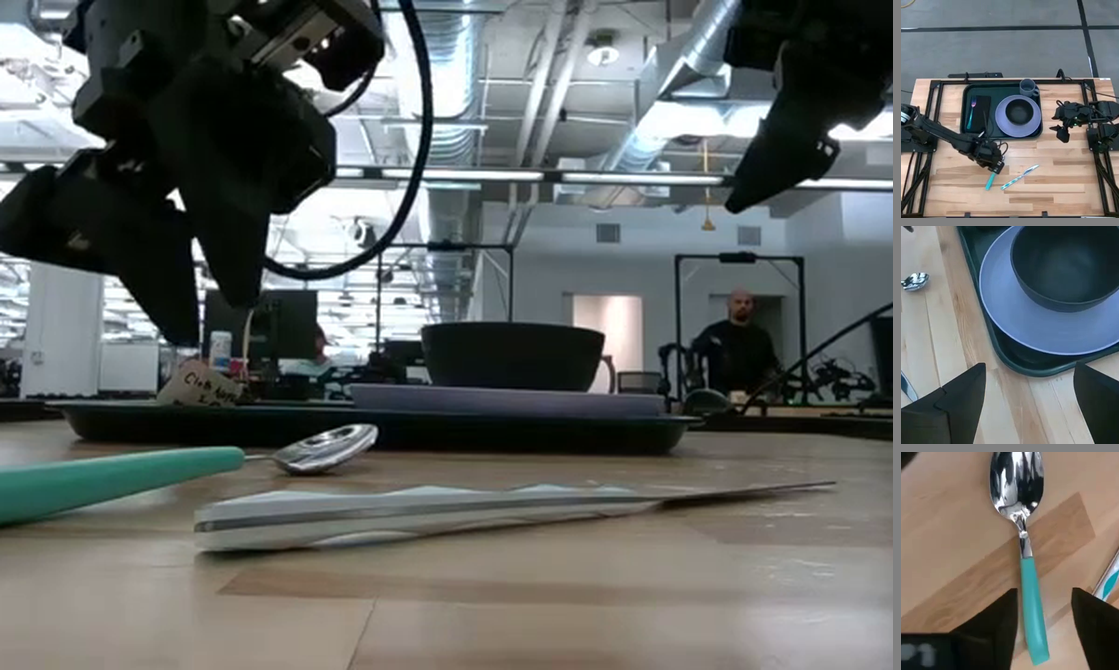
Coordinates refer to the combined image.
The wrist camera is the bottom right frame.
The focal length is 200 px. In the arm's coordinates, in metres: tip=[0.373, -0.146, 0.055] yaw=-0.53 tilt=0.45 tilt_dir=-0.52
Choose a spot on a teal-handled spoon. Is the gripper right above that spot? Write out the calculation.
Teal-handled spoon: pixel (1027, 573)
Where the gripper would land: (1011, 565)
Offset right in the picture ≈ 0.009 m
Offset up in the picture ≈ -0.004 m
Picture right, in the arm's axes = (cos(yaw), sin(yaw)) = (cos(-0.53), sin(-0.53)) = (0.863, -0.506)
Picture up, in the arm's axes = (-sin(yaw), cos(yaw)) = (0.506, 0.863)
Move = offset right × picture right + offset up × picture up = 0.009 × (0.863, -0.506) + (-0.004) × (0.506, 0.863) = (0.006, -0.008) m
Goal = tip + move = (0.373, -0.146) + (0.006, -0.008) = (0.379, -0.154) m
Distance to move = √(0.006² + (-0.008)²) = 0.010 m
Lined up (within 0.02 m)? 0.010 < 0.02, so yes
